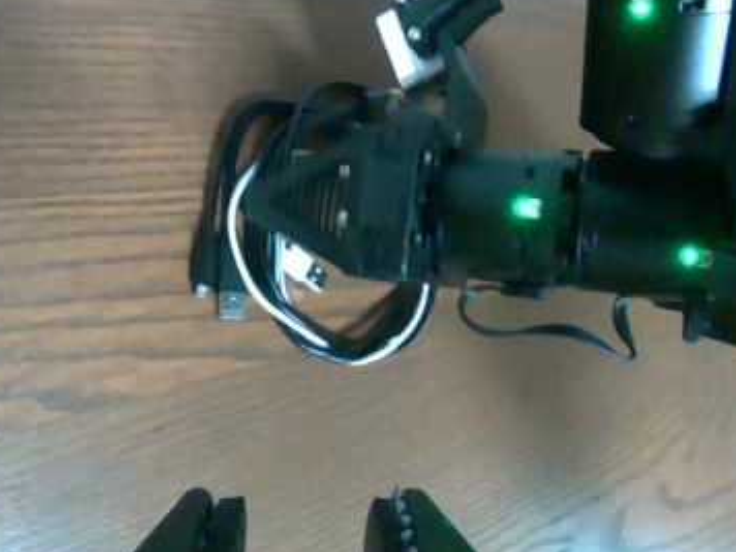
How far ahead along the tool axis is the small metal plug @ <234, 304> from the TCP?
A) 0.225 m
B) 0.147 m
A)
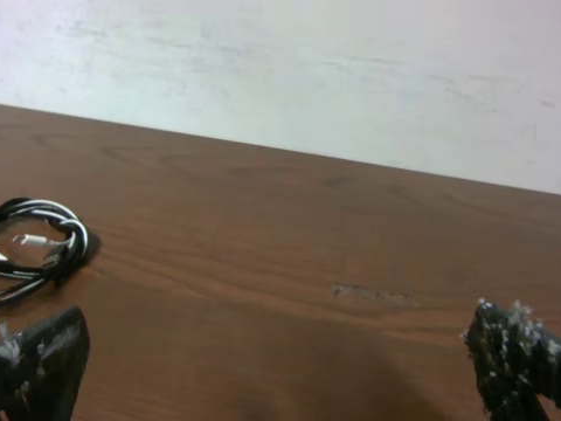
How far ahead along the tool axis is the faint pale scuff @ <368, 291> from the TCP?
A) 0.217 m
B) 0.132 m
A)
